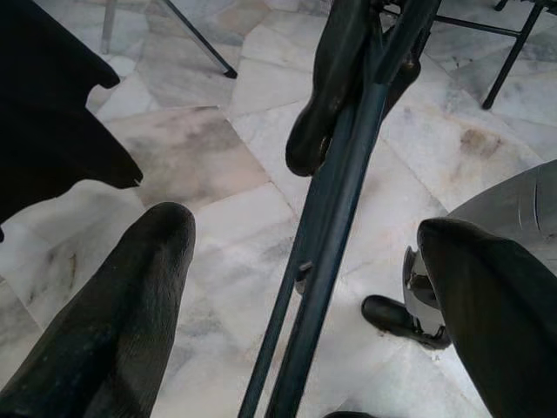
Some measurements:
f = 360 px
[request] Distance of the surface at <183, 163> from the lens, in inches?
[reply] 36.0 in
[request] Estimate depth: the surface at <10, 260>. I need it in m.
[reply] 0.837 m
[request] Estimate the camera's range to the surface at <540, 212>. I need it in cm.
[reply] 25.1 cm
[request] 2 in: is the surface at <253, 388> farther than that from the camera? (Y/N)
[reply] Y
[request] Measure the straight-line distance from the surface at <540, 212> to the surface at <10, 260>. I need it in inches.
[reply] 40.5 in
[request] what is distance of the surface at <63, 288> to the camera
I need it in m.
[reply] 0.805 m
